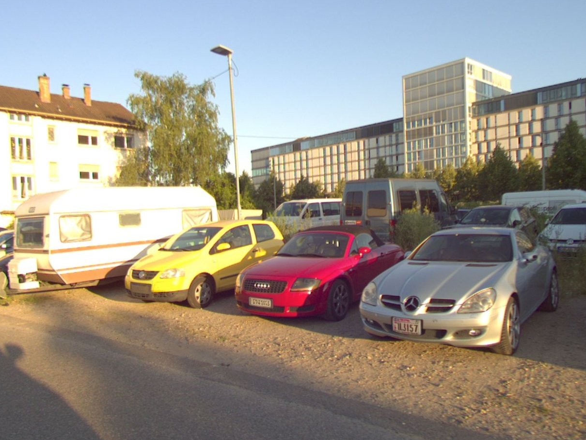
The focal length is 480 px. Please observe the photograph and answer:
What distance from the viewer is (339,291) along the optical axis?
7153 millimetres

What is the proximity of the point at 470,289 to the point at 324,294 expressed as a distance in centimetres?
229

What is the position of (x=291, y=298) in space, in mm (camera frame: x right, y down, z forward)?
(-23, 1081, 6857)

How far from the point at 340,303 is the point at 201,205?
6.52m

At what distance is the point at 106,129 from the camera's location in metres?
40.0

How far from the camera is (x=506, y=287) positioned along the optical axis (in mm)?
5204

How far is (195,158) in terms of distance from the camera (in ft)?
99.4

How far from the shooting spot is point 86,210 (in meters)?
10.4

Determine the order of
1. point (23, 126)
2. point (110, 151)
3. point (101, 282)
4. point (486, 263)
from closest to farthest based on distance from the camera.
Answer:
point (486, 263) < point (101, 282) < point (23, 126) < point (110, 151)

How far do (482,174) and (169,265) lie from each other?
69.0m

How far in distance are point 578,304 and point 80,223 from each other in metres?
9.57

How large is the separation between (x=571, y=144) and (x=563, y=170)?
327cm

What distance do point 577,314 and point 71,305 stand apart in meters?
8.96

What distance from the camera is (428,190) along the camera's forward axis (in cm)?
1535

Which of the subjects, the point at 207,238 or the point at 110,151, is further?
the point at 110,151

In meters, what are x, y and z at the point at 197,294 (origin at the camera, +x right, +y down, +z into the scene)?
(-1.72, 1.30, 8.63)

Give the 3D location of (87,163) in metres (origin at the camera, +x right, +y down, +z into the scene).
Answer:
(-16.66, -4.45, 38.72)

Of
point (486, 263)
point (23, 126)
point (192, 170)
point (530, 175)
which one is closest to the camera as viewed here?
point (486, 263)

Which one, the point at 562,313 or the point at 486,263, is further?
the point at 562,313

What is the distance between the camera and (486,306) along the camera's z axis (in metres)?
5.21

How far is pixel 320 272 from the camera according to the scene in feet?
23.3

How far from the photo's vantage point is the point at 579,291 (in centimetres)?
852

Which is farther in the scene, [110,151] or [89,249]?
[110,151]
